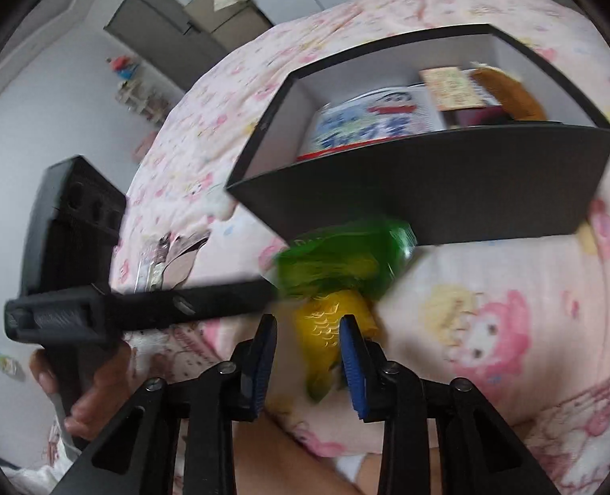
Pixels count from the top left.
How far off is the black box at (429, 196) from whoever took this picture? 13 cm
distance camera the surface at (202, 135) 62 cm
What is the distance between the camera and the comic book at (373, 124)? 23 cm
Depth comparison between the small card at (449, 88) and the surface at (245, 59): which is farther? the surface at (245, 59)
What depth would a depth sensor at the camera report for the pink patterned blanket at (489, 303)? 13 cm
Estimate the camera's range to the surface at (220, 109). 67 cm
How far from the camera would you say the surface at (439, 107) is? 19 cm
